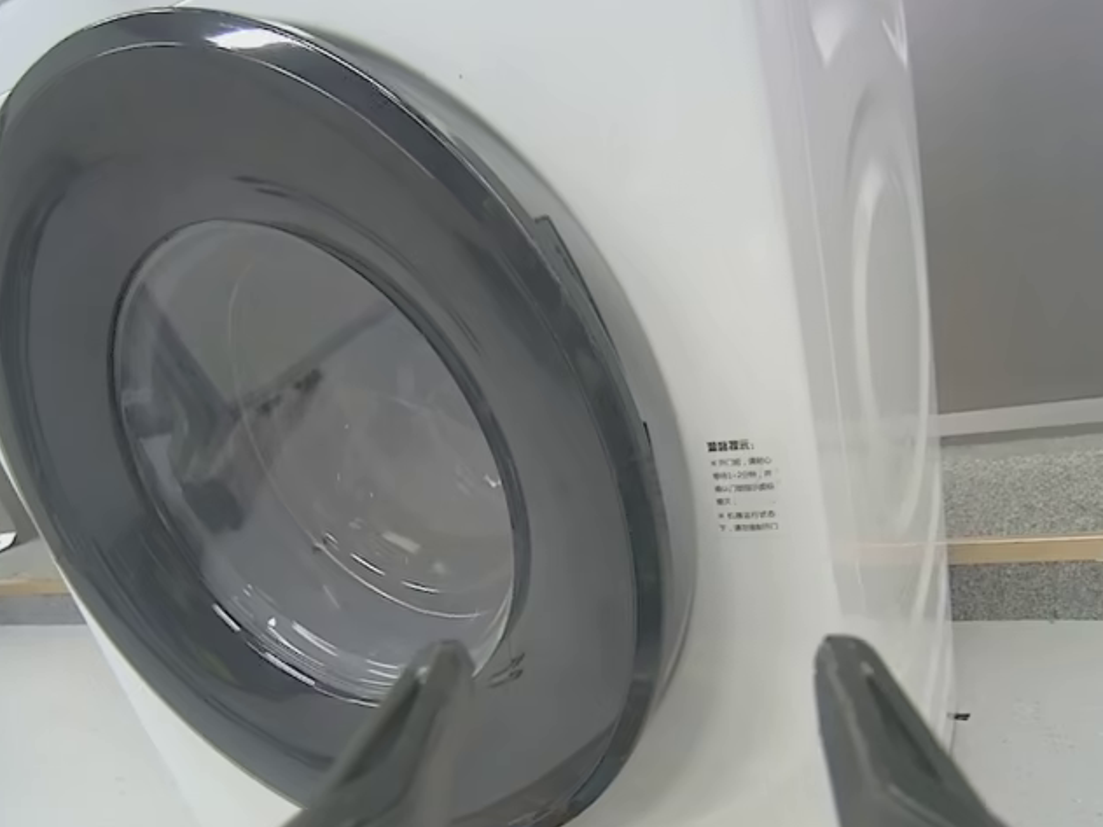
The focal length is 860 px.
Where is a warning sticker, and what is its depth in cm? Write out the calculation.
Location: (747, 483)
Edges: (739, 439), (749, 531)
Span in the image = √((749 - 739)² + (531 - 439)²) = 93 px
Real span ≈ 4.6 cm
Distance from the camera = focal length × real span / span in the image = 860 × 4.6 / 93 = 42.5 cm
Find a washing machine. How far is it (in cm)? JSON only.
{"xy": [397, 207], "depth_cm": 37.5}
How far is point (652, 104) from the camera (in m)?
0.35
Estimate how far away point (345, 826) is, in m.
0.08
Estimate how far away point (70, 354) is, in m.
0.53
